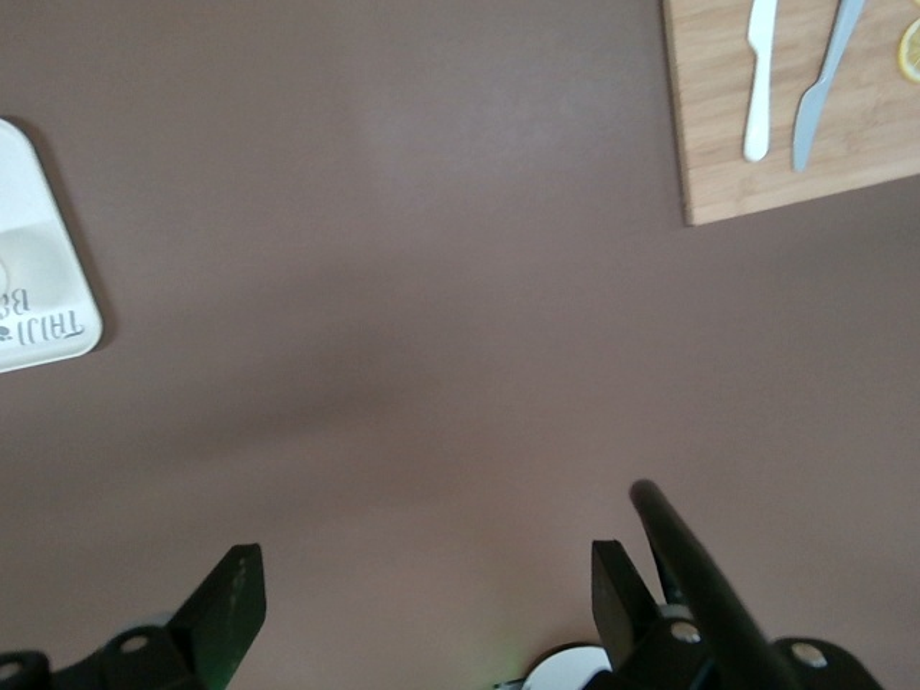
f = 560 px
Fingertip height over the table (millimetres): 406
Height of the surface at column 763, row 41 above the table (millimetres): 16
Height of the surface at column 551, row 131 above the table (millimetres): 0
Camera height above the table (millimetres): 548
